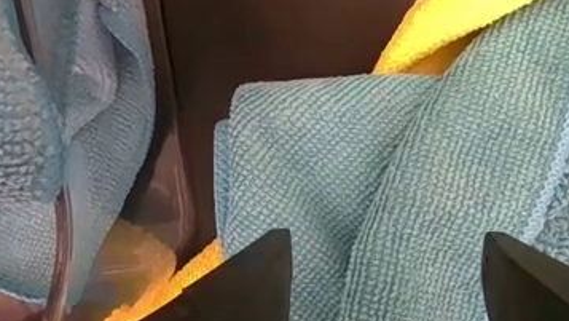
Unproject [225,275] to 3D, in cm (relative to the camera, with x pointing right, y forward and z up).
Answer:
(-0.9, 8.0, -1.8)

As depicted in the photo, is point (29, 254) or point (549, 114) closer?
point (549, 114)

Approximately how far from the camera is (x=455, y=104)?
128 mm

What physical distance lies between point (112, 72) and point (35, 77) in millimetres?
76

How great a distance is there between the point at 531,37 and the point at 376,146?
49mm

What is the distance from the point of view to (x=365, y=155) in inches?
5.39

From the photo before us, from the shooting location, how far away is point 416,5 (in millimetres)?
145

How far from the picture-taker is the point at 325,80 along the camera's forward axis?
14.3 centimetres

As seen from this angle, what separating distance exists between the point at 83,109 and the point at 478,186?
0.121 m

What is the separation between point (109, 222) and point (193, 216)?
2.9 cm

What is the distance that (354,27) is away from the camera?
6.77 inches

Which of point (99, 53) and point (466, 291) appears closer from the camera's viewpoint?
point (466, 291)

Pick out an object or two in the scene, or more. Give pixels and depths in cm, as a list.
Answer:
- blue towel (470,190): 12.4 cm

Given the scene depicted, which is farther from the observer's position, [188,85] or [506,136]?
[188,85]

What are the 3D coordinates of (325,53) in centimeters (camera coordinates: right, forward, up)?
(1.5, 17.6, 3.6)

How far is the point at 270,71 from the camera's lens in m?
0.181

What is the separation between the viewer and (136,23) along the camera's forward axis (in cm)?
16.1

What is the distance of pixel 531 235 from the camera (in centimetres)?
12.6
